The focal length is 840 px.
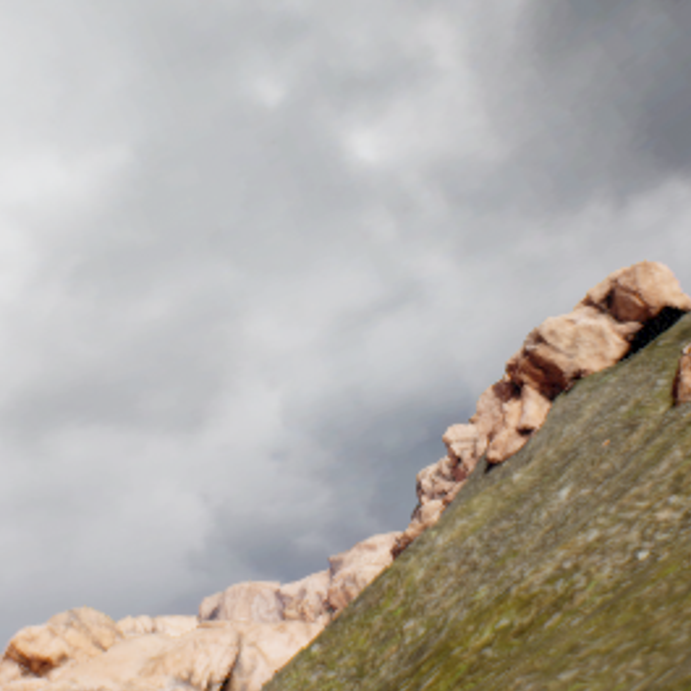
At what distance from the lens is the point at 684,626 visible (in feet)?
89.9

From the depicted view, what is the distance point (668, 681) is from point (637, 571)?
23.6 meters

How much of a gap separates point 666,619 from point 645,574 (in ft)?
39.6

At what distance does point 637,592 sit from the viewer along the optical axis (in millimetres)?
35898

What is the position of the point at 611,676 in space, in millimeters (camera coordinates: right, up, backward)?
(8285, -10376, -27472)

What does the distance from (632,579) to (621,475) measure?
95.4 ft

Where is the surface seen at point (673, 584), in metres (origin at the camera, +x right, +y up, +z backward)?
(12.46, -9.09, -33.26)

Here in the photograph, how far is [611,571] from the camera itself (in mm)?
48645

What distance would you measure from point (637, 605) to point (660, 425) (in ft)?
155

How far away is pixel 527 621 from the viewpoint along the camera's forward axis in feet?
161

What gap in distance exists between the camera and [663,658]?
25895 mm

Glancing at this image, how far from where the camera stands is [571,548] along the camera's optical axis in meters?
57.7

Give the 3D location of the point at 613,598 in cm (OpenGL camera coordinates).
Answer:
(1235, -1166, -4032)

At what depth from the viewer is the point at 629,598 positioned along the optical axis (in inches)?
1411

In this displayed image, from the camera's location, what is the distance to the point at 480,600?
66.5 m

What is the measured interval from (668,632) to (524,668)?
755 centimetres

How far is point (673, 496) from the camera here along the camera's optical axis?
176ft
